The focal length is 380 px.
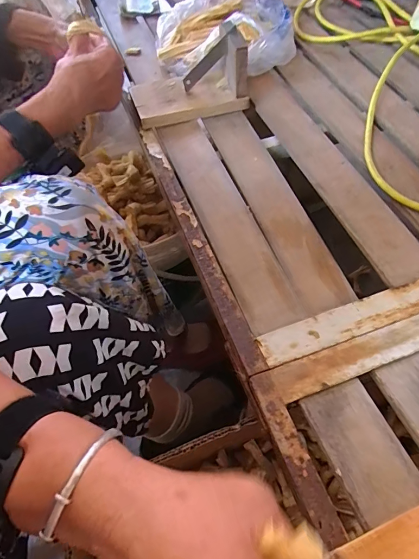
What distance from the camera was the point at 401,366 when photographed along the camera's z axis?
0.337 m

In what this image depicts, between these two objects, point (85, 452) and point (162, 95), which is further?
point (162, 95)

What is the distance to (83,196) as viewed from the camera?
0.345 metres

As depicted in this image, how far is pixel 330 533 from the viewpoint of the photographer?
268mm

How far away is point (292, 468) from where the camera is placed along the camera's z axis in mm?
295

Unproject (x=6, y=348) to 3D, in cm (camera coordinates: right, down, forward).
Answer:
(-15.2, 5.1, 28.0)

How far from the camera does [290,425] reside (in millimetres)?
312

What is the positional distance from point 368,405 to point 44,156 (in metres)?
0.411

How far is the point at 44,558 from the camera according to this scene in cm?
57.2

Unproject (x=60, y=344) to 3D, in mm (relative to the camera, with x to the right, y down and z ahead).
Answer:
(-120, 52, 302)

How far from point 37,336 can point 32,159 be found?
220 millimetres

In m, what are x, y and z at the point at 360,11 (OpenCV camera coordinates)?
(0.289, -0.511, 0.717)

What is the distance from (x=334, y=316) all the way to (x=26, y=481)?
0.937ft

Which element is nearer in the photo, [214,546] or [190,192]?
[214,546]

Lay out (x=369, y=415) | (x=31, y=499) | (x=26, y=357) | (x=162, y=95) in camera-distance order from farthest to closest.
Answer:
(x=162, y=95) → (x=369, y=415) → (x=26, y=357) → (x=31, y=499)

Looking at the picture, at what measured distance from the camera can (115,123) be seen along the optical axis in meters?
0.848

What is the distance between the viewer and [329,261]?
417 millimetres

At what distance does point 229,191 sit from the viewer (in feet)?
1.505

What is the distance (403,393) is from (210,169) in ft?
1.090

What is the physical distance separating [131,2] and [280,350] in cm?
77.6

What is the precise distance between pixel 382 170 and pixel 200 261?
10.57 inches

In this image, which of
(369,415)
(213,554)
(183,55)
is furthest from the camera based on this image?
(183,55)

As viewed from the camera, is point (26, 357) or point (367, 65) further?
point (367, 65)
